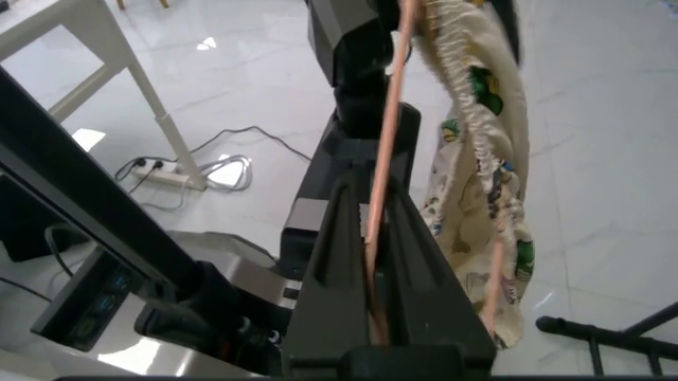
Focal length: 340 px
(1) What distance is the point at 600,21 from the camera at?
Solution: Approx. 1.97 metres.
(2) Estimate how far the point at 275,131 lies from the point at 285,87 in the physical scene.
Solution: Approx. 0.34 metres.
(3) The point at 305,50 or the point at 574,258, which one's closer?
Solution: The point at 574,258.
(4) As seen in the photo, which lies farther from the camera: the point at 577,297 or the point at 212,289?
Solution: The point at 577,297.
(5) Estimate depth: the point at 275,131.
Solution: Approx. 1.56 metres.
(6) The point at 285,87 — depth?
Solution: Approx. 1.78 metres.
